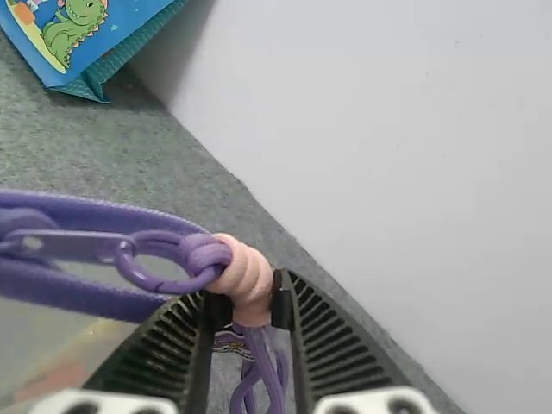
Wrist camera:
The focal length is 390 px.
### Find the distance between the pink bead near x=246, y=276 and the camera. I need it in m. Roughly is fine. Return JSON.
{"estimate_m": 0.11}

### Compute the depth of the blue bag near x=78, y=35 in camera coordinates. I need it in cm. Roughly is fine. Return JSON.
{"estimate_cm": 53}

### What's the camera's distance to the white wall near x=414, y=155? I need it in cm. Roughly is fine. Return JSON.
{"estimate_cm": 48}

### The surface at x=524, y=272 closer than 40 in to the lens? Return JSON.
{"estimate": true}

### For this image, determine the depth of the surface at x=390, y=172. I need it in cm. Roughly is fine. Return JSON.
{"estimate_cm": 51}

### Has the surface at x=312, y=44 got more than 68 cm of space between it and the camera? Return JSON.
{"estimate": false}

